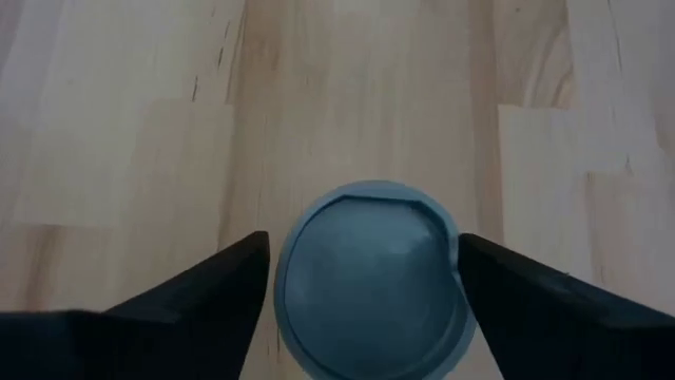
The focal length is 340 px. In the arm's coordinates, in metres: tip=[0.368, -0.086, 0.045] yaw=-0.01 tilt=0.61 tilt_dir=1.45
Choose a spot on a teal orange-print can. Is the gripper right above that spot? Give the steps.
Teal orange-print can: pixel (369, 280)
Spot straight below the gripper: (371, 252)
Offset right in the image ≈ 0.000 m
Offset up in the image ≈ -0.008 m
Image right, in the arm's axes = (cos(yaw), sin(yaw)) = (cos(-0.01), sin(-0.01)) = (1.000, -0.010)
Image up, in the arm's axes = (-sin(yaw), cos(yaw)) = (0.010, 1.000)
Move = offset right · image right + offset up · image up = 0.000 · (1.000, -0.010) + (-0.008) · (0.010, 1.000) = (0.000, -0.008) m
Goal = tip + move = (0.368, -0.086) + (0.000, -0.008) = (0.368, -0.094) m
Length of the move = √(0.000² + (-0.008)²) = 0.008 m
Lined up (within 0.02 m)? 0.008 < 0.02, so yes
